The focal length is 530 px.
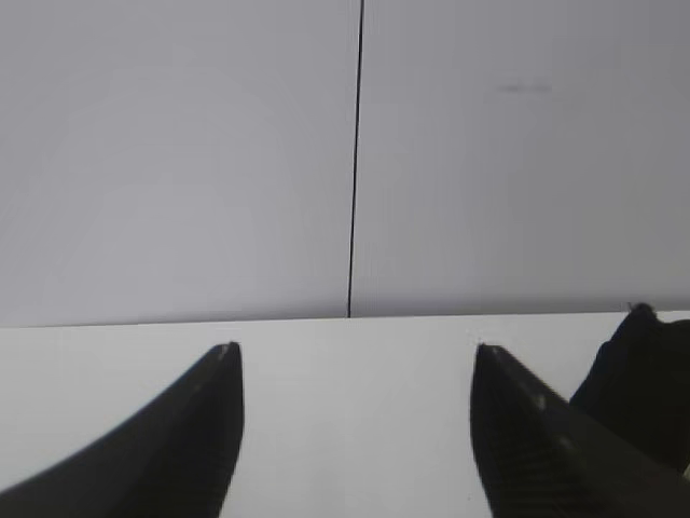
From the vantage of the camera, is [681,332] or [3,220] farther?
[3,220]

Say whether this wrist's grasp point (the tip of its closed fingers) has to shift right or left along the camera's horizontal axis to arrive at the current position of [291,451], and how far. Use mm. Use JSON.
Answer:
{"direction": "left", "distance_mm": 41}

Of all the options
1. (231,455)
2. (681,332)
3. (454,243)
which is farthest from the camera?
(454,243)

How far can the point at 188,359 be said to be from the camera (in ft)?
1.511

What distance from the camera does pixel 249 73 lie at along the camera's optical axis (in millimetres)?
466

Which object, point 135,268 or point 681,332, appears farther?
point 135,268

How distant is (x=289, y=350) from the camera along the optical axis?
0.474 metres

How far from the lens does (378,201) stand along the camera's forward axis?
1.649 feet

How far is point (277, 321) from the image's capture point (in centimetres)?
50.7

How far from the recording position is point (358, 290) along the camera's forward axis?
0.545m

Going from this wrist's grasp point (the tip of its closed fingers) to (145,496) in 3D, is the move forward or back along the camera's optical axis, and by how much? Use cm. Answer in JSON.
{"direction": "back", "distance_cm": 5.3}

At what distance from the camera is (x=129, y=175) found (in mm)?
491

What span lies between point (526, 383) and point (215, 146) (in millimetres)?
432

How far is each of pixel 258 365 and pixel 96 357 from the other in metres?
0.139

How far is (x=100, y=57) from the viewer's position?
0.455 meters

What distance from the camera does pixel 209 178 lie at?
49.6 centimetres

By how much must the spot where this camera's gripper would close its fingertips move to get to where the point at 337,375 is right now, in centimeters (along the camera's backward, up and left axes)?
(-33.0, -8.2, 0.8)

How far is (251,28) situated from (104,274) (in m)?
0.272

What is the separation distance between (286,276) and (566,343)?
27.4 centimetres

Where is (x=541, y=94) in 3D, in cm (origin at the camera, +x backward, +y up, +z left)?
(-47.3, 13.0, -17.4)

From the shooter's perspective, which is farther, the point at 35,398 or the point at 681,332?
the point at 35,398

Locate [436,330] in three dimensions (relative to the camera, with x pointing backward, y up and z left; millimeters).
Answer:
(-504, -85, -86)

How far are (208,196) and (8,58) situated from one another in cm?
19.7

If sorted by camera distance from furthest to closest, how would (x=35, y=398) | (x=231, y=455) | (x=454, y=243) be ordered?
1. (x=454, y=243)
2. (x=35, y=398)
3. (x=231, y=455)

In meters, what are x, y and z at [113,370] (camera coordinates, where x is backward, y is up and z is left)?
(-0.447, -0.108, 0.193)

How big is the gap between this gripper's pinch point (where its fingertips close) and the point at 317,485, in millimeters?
278

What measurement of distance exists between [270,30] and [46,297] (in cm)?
33.3
